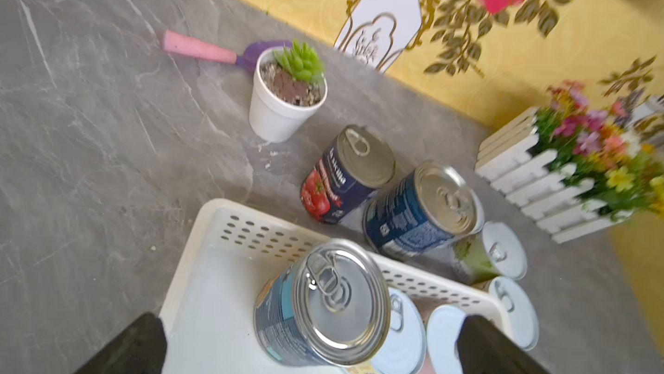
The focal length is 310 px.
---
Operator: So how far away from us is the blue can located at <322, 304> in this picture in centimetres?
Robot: 23.4 centimetres from the camera.
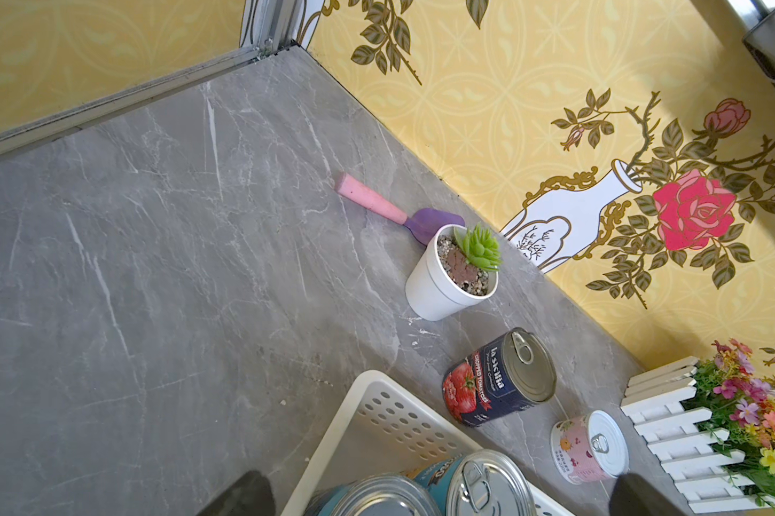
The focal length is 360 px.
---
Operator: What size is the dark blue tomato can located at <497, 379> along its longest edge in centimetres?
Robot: Around 12.4 centimetres, longest side.
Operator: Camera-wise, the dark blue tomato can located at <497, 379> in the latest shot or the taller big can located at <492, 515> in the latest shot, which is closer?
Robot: It looks like the taller big can is nearer.
